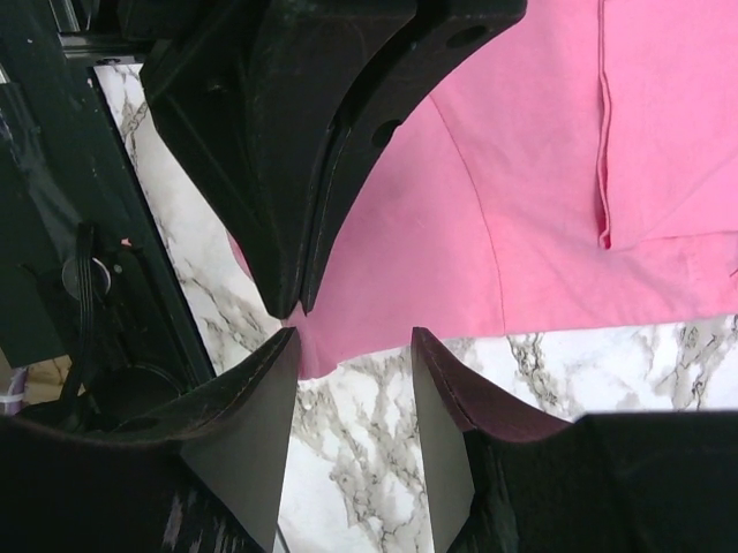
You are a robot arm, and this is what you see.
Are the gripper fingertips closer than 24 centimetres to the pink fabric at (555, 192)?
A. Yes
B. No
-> A
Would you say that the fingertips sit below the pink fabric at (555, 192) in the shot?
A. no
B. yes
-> B
